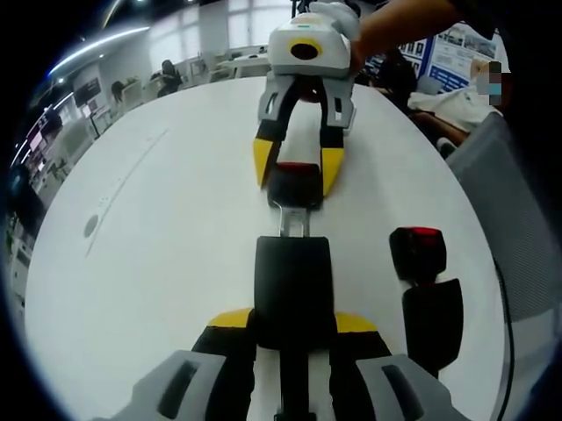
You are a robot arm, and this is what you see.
### Can you tell me whether point <264, 295> or point <333, 139> is closer to the camera?
Point <264, 295>.

### Is point <303, 115> further away from the camera than point <339, 157>? Write 1 for yes and 0 for no.
1

### Depth of point <394, 222> from the viewer? Roughly is fine.
17 cm.

